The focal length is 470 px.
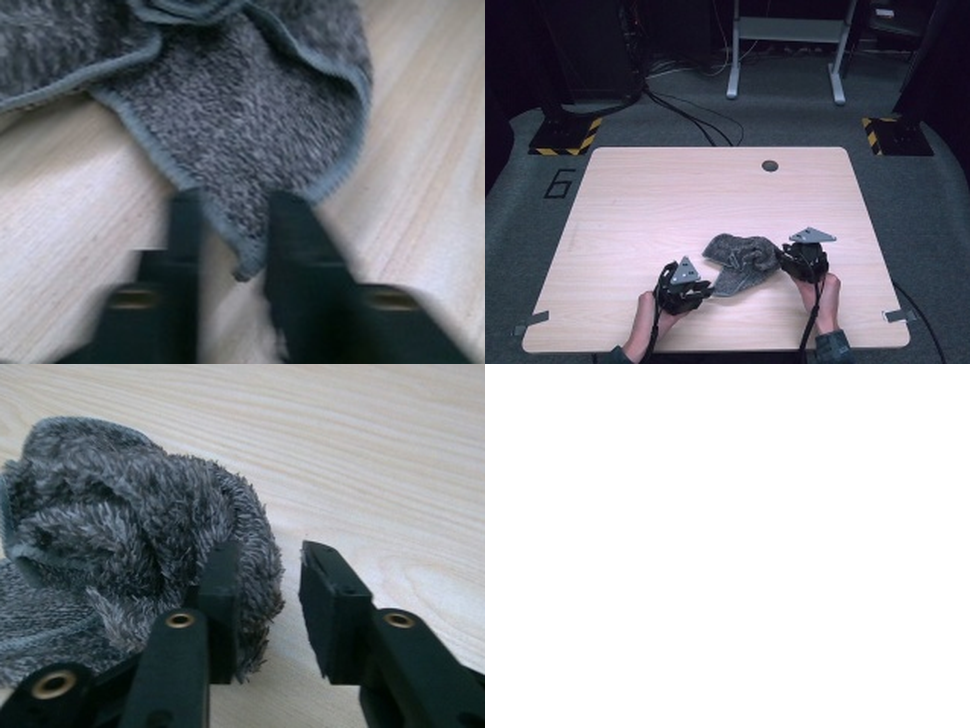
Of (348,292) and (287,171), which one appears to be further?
(287,171)

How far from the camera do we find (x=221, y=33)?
0.568 feet

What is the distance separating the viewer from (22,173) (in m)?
0.144

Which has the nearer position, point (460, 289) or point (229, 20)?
point (460, 289)

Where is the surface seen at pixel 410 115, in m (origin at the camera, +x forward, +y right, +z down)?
(0.181, 0.061, -0.024)

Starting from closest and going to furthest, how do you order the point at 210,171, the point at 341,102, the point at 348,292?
the point at 348,292 < the point at 210,171 < the point at 341,102

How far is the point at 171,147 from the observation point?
5.81 inches

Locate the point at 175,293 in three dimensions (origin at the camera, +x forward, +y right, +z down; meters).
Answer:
(0.074, -0.011, 0.018)

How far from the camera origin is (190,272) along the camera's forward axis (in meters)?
0.075

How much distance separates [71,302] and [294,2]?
0.129 metres

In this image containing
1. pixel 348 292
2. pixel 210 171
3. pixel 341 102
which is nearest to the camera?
pixel 348 292

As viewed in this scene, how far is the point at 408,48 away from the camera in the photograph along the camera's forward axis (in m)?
0.200

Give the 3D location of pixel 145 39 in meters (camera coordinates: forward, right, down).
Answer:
(0.168, -0.035, -0.051)

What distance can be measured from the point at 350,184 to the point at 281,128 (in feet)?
0.097

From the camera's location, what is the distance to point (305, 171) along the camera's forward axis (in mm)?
145

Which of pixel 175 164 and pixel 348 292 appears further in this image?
pixel 175 164

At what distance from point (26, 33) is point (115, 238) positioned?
70 mm

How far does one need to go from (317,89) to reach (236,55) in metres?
0.032

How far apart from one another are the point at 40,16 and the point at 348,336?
0.140 m

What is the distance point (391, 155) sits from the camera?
16.9 centimetres

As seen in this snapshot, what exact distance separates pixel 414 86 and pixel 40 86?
0.138 meters

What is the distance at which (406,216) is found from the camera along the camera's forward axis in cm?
15.7

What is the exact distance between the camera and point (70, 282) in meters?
0.129
